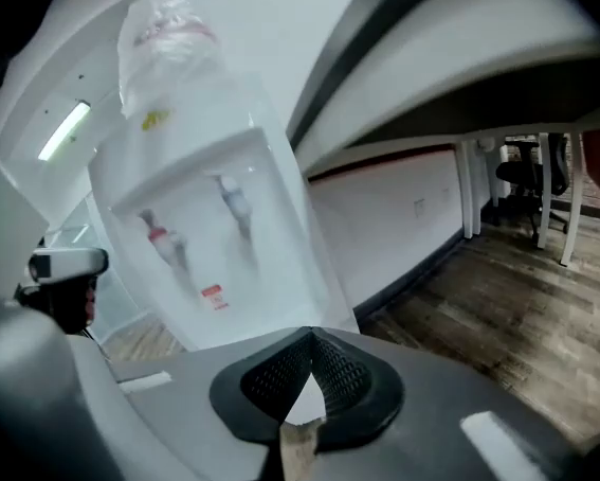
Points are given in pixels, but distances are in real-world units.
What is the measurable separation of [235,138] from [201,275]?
20.5 centimetres

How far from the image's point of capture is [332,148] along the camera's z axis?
0.635 feet

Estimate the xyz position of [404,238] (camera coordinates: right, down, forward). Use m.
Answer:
(0.500, -0.010, 0.674)

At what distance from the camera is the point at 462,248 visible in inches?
29.81

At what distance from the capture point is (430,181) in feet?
2.187

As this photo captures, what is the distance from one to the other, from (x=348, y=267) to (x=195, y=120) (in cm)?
62.3

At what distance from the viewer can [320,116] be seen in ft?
0.561

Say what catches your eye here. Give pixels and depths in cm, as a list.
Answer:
- dispenser (211,248): 22.5 cm

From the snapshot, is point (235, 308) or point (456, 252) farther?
point (456, 252)

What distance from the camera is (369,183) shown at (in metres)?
0.577

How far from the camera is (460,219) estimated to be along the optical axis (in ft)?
2.658

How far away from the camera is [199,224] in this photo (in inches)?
8.42

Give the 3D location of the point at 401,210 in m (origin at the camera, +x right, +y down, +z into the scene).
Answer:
(0.460, -0.141, 0.642)

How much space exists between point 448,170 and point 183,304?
4.264ft

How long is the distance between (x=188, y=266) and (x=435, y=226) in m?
1.073

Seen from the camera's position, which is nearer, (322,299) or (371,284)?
(322,299)

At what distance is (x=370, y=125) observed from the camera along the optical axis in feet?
0.423

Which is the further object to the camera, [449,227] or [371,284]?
[449,227]
